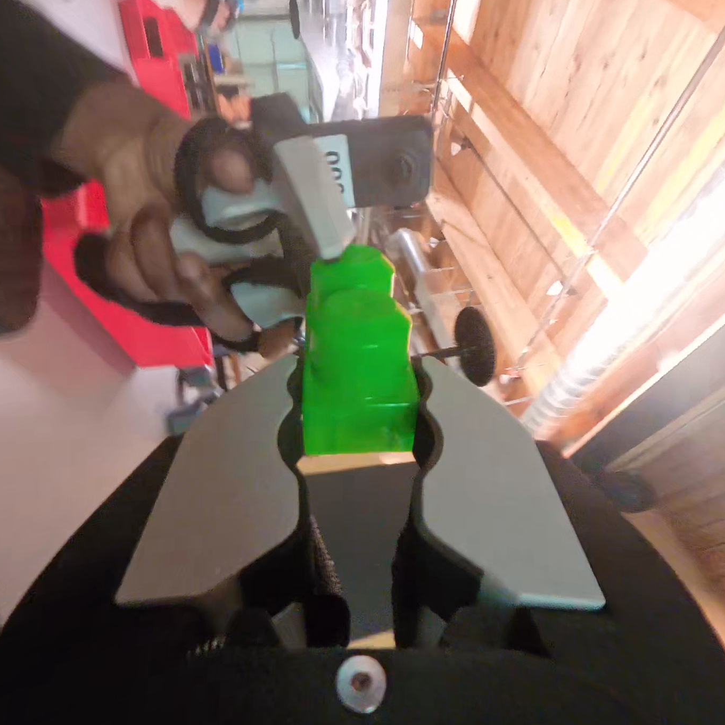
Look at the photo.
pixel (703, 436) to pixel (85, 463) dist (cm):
340.4
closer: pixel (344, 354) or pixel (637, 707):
pixel (637, 707)
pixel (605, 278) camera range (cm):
276.0
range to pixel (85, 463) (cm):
41.2
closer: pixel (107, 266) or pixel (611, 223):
pixel (107, 266)
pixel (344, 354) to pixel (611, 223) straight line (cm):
351.6
